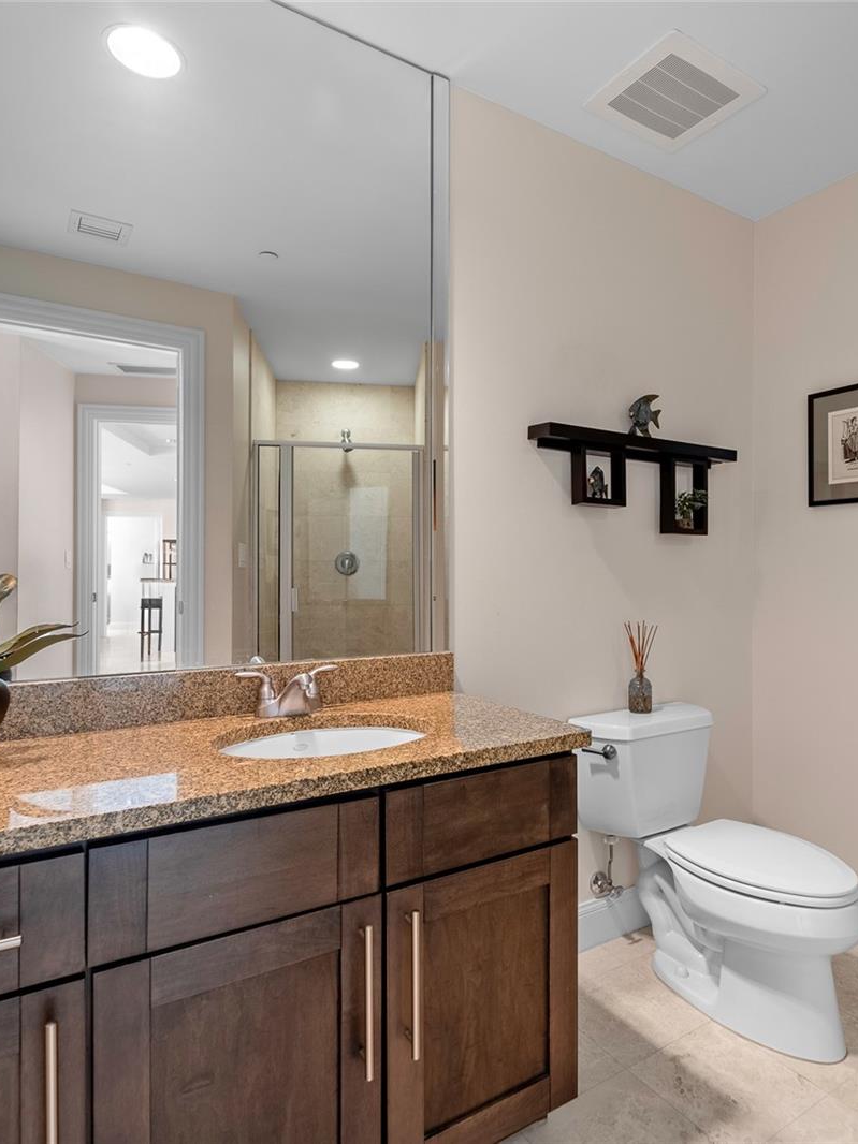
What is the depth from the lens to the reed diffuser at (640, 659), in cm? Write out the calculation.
Edges: (640, 621), (640, 713)
Real size across the view ≈ 30.0 cm
Apparent size = 713 - 621 = 92 px
Focal length ≈ 730 px
Depth = focal length · real size / apparent size = 730 · 30.0 / 92 = 238.0 cm
